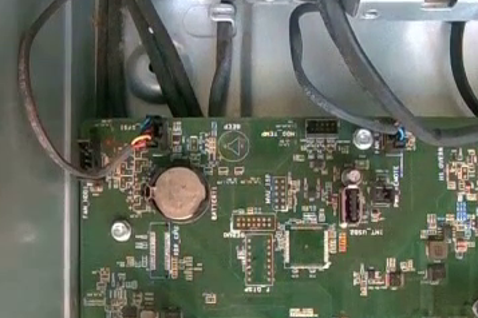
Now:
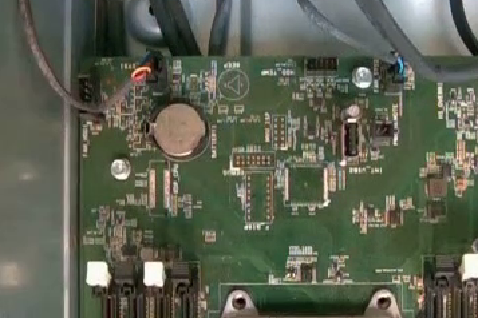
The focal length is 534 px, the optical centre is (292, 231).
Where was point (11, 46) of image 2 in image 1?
[11, 123]
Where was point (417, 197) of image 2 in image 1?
[417, 258]
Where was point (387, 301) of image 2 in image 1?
out of view
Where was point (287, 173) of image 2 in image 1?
[287, 235]
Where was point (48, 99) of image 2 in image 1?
[48, 164]
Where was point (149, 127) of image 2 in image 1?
[149, 191]
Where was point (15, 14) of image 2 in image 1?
[14, 90]
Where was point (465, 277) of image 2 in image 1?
out of view
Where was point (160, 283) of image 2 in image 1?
out of view
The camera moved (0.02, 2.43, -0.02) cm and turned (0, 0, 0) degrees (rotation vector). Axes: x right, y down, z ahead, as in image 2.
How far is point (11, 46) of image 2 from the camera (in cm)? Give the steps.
In image 1: (11, 123)
Lens distortion: small
Corrected for the turn = (11, 123) rotated by (0, 0, 0) degrees = (11, 123)
Shift in y = 123 − 46 = 77 px
Pixels from centre = 123 − 231 = -108 px
Depth = (focal length × move down − pixels from centre × move ahead) / shift = (534 × 2.43 − (-108) × (-0.02)) / 77 = (1297.62 − 2.16) / 77 = 1295.46 / 77 = 16.8 cm
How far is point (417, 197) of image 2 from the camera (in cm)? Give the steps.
In image 1: (417, 258)
Lens distortion: small
Corrected for the turn = (417, 258) rotated by (0, 0, 0) degrees = (417, 258)
Shift in y = 258 − 197 = 61 px
Pixels from centre = 258 − 231 = 27 px
Depth = (focal length × move down − pixels from centre × move ahead) / shift = (534 × 2.43 − 27 × (-0.02)) / 61 = (1297.62 − (-0.54)) / 61 = 1298.16 / 61 = 21.3 cm
